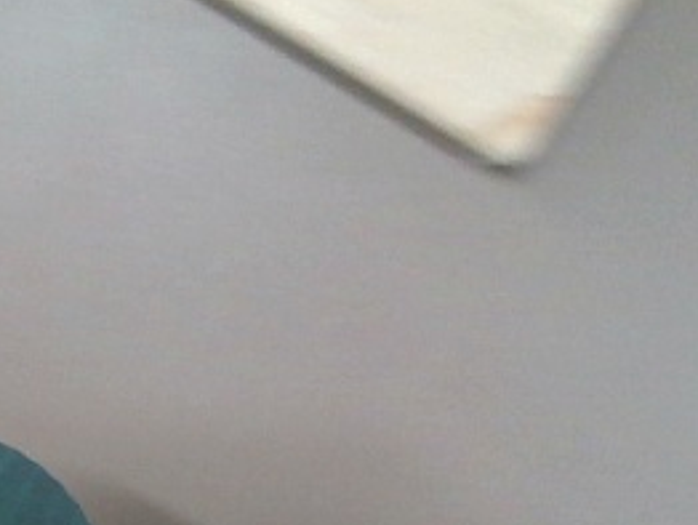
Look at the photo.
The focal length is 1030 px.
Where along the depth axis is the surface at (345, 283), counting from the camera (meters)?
Its depth is about 0.307 m.

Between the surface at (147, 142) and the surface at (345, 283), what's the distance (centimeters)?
Looks like 7.1 cm.

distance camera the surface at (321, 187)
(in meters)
It's roughly 0.306 m from the lens.

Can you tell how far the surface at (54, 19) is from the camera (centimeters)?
The camera is 29.8 cm from the surface at (54, 19).

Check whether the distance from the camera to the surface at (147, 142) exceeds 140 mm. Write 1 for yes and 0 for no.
1

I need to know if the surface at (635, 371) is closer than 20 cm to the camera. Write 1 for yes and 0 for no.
0

